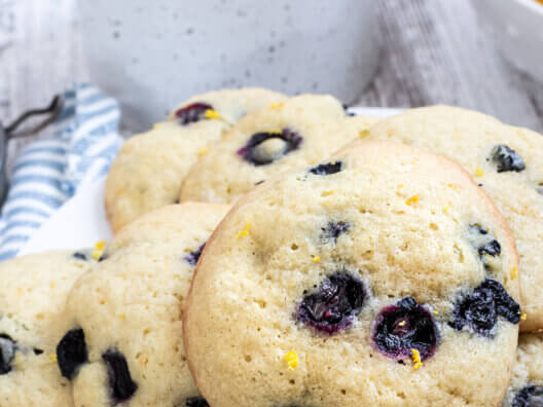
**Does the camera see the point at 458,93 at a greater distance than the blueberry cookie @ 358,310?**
Yes

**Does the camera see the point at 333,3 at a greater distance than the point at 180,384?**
Yes

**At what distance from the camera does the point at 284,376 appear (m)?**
I'd say 0.352 m.

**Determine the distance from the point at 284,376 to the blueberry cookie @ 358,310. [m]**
About 0.024 m apart.

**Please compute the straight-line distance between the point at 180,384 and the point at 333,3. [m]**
Straight line: 0.210 m.

